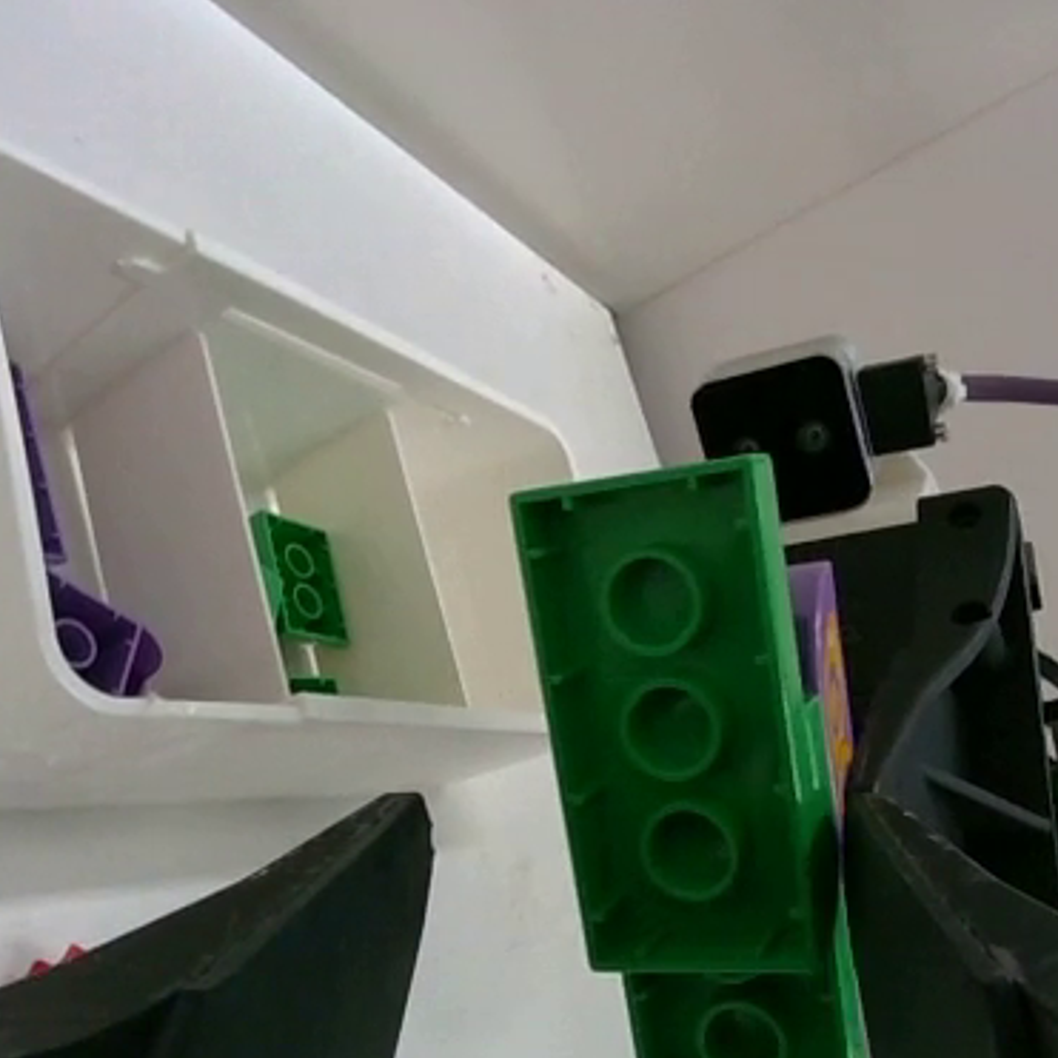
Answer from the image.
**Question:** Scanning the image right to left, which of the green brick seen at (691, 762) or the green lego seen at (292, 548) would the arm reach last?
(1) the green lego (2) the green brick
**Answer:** (1) the green lego

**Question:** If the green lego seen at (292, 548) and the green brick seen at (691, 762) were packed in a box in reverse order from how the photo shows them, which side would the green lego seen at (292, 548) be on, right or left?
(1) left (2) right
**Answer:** (2) right

